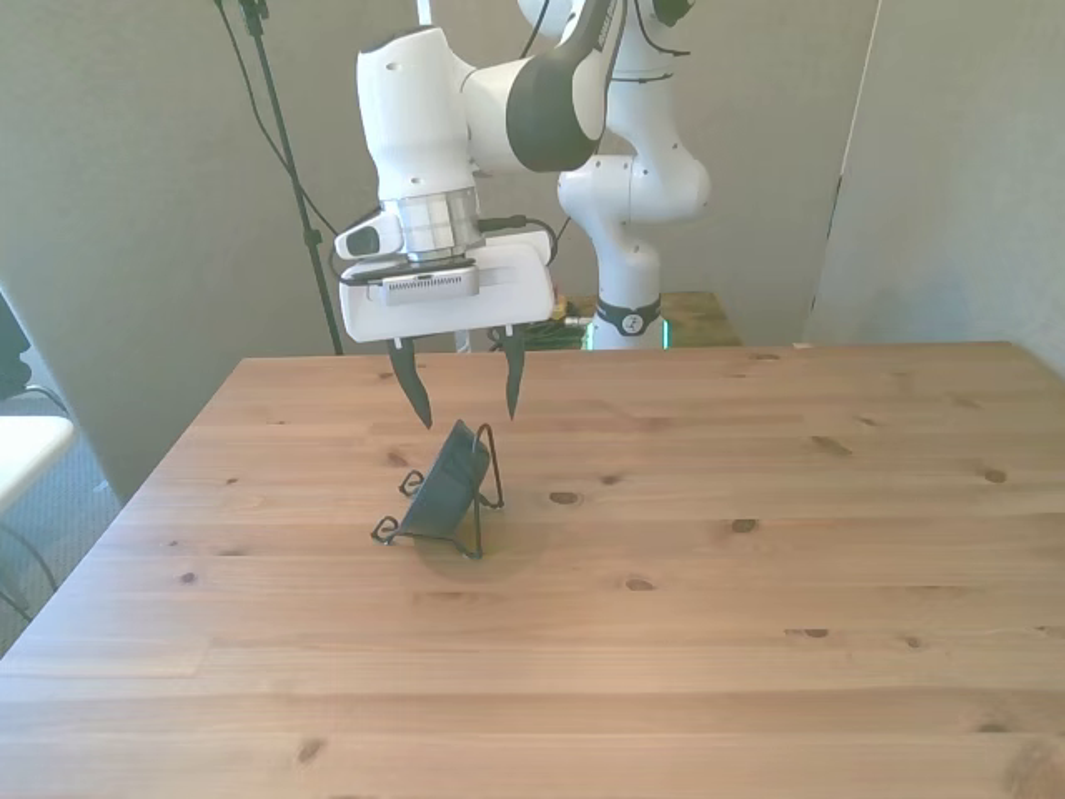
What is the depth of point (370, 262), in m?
0.587
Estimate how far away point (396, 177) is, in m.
0.547
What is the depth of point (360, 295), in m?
0.608
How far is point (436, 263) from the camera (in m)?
0.579
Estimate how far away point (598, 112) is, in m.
0.565
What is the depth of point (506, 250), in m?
0.584
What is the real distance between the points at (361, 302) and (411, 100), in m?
0.184
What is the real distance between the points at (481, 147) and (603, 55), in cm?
14.1
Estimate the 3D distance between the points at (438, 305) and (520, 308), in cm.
7.6
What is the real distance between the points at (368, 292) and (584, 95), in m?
0.258
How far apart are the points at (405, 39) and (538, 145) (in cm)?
13.2
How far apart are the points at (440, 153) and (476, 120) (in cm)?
5.9
